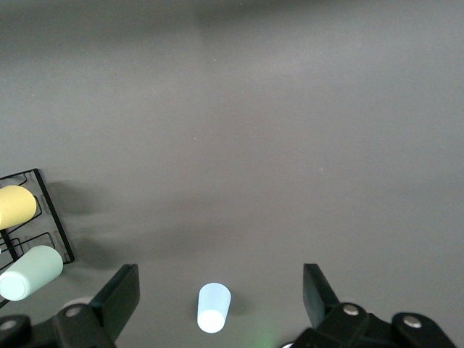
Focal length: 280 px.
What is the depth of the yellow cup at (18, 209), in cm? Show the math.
Real span ≈ 7.5 cm
Endpoints: (18, 186), (18, 224)
Apparent span = 224 - 186 = 38 px
Distance = focal length * real span / apparent span = 280 * 7.5 / 38 = 55.3 cm
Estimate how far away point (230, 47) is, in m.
0.535
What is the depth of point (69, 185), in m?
0.609
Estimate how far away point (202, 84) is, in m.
0.553
